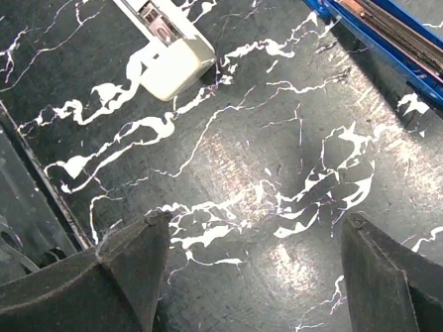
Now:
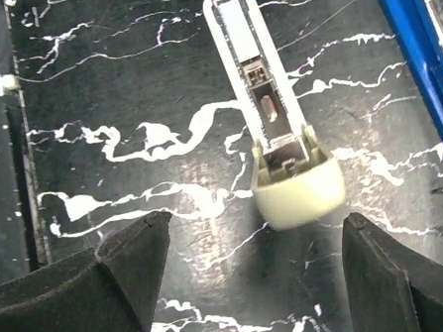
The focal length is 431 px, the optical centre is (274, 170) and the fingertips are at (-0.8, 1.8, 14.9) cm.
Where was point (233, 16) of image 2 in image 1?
out of view
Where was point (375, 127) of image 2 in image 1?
[259, 20]
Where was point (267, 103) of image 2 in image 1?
[161, 33]
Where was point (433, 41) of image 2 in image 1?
out of view
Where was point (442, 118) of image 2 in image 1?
out of view
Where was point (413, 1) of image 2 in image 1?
out of view
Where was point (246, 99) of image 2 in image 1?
[152, 37]
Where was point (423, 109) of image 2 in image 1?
out of view
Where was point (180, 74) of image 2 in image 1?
[105, 40]
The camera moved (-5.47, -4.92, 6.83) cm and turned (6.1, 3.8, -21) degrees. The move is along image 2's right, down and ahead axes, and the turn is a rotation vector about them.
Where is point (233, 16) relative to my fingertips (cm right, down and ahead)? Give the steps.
Same point in image 1: out of view, so can't triangulate
Estimated depth ≈ 22.6 cm
Right of the camera = (x − centre x) × depth / focal length = (233 − 274) × 22.6 / 431 = -2.1 cm
Down from the camera = (y − centre y) × depth / focal length = (16 − 170) × 22.6 / 431 = -8.1 cm
Offset = (right, down, depth) − fingertips = (-2.1, -8.1, 22.6) − (-0.8, 1.8, 14.9) = (-1.3, -9.9, 7.7) cm
Between the fingers? no
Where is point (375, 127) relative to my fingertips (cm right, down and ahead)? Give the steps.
Same point in image 1: (259, 20)
Lens distortion: small
Corrected for the turn = (259, 20) rotated by (-6.1, -3.8, 21) degrees = (277, 68)
Disparity in x = 277 − 375 = -98 px
Pixels from centre = 277 − 274 = 3 px
Depth = (focal length × move right − pixels from centre × move ahead) / disparity = (431 × (-5.47) − 3 × 6.83) / (-98) = (-2357.57 − 20.49) / (-98) = -2378.06 / (-98) = 24.3 cm
Right of the camera = (x − centre x) × depth / focal length = (375 − 274) × 24.3 / 431 = 5.7 cm
Down from the camera = (y − centre y) × depth / focal length = (127 − 170) × 24.3 / 431 = -2.4 cm
Offset = (right, down, depth) − fingertips = (5.7, -2.4, 24.3) − (-0.8, 1.8, 14.9) = (6.5, -4.2, 9.4) cm
Between the fingers? no
